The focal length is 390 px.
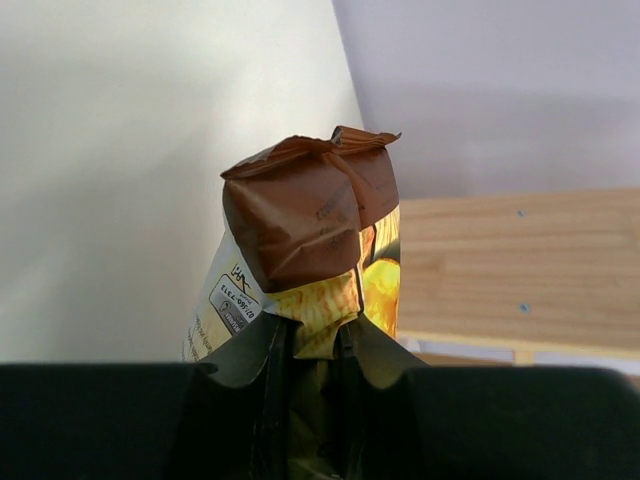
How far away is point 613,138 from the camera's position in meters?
0.50

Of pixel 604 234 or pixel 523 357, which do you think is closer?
pixel 523 357

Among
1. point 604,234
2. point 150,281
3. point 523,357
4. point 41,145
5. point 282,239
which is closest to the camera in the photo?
point 282,239

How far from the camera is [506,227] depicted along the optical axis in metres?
0.42

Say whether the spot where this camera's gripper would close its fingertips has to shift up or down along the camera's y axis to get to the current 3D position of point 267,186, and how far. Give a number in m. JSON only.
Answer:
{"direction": "up", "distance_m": 0.034}

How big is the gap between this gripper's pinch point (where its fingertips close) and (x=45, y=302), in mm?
133

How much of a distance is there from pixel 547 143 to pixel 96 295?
22.20 inches

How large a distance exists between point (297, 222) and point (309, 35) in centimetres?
39.8

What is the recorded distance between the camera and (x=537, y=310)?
34.1 centimetres

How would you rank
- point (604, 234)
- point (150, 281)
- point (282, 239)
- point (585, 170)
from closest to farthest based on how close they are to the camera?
point (282, 239)
point (150, 281)
point (604, 234)
point (585, 170)

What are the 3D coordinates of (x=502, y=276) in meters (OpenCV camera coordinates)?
(0.177, 0.032, 0.379)

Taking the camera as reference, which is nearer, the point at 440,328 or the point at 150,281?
the point at 150,281

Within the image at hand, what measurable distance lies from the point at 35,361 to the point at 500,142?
0.57m

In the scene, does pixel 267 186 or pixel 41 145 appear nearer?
pixel 267 186

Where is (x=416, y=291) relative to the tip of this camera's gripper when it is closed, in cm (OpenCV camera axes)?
(9.9, 3.0, 25.0)

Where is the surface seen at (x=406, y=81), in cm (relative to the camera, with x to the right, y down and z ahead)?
(11.7, -22.3, 53.3)

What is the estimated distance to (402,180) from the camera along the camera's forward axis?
64.3cm

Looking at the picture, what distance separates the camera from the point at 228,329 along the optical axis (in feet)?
0.39

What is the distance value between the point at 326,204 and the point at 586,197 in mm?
427

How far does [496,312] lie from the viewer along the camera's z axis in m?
0.35

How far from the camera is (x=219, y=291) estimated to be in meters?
0.12

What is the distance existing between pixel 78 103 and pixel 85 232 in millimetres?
66

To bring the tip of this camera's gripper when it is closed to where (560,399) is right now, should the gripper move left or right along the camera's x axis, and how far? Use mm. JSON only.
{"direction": "right", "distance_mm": 22}

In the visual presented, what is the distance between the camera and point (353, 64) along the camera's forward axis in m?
0.54

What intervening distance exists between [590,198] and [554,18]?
0.21 m

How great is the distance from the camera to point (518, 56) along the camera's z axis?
47.1 cm

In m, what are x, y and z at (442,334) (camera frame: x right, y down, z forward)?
(0.110, 0.083, 0.354)
